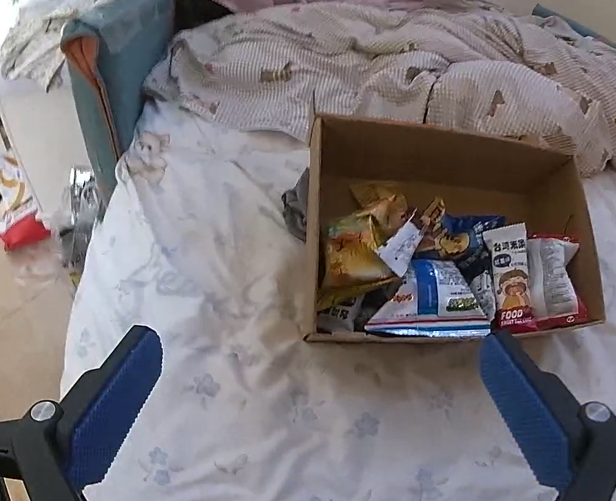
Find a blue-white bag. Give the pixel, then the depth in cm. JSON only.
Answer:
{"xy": [433, 299], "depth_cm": 29.4}

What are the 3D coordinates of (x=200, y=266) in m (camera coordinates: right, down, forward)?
(-0.116, 0.018, 0.394)

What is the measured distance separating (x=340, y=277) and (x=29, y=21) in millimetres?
879

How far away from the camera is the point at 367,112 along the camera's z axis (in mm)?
593

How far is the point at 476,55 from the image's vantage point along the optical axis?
611 millimetres

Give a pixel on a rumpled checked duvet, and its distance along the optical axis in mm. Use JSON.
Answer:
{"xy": [409, 75], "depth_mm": 589}

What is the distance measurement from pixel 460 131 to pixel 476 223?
0.097 meters

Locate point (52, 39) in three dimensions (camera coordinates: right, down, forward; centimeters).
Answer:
(-53.9, -42.2, 55.2)

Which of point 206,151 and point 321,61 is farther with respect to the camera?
point 321,61

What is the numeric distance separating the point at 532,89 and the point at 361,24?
0.379 metres

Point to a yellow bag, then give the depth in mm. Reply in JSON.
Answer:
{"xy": [354, 246], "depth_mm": 299}

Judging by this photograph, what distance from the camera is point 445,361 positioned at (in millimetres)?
330

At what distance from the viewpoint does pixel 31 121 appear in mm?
667

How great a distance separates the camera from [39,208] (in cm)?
87.6

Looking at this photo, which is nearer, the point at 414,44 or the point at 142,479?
the point at 142,479

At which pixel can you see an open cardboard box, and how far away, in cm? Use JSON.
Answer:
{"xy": [439, 155], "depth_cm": 35.2}

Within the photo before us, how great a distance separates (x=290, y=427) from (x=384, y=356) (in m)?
0.110

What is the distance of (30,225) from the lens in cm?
91.9

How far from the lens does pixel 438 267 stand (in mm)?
314

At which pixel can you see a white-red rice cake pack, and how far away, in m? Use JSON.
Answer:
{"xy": [512, 277], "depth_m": 0.314}

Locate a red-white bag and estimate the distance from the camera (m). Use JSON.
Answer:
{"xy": [552, 270], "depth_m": 0.301}

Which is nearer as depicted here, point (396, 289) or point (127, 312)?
point (396, 289)

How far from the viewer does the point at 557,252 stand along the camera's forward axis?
0.310 m
